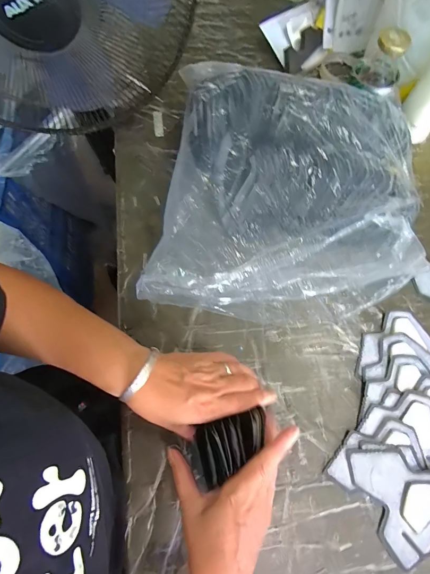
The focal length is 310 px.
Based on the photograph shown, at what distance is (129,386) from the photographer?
0.288 m

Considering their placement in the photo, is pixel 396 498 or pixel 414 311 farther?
pixel 414 311

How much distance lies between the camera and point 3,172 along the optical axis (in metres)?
0.712

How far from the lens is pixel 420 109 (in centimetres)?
52.0

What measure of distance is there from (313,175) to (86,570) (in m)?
0.473

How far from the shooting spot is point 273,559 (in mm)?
327

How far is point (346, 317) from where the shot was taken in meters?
0.440

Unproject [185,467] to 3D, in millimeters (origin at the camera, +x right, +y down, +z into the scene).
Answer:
(-30, 185, 306)

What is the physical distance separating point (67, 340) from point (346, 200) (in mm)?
399

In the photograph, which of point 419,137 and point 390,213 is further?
point 419,137

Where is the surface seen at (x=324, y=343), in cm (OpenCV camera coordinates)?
(15.4, 8.1, 42.8)

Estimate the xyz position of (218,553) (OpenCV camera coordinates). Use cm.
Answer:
(0.4, 22.9, 25.1)

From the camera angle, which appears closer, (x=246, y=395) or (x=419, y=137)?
(x=246, y=395)

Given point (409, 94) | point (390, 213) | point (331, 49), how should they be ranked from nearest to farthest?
1. point (390, 213)
2. point (409, 94)
3. point (331, 49)

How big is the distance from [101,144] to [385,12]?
0.615 meters

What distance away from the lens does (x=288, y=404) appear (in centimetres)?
39.4

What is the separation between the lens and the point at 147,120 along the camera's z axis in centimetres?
56.6

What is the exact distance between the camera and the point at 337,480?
1.189 feet

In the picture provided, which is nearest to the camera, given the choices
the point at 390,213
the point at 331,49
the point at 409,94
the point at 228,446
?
the point at 228,446

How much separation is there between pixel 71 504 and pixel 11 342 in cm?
16.5

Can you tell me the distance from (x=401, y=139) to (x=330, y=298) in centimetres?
29.4

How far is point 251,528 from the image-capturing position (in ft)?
0.883

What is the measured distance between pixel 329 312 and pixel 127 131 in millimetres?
455
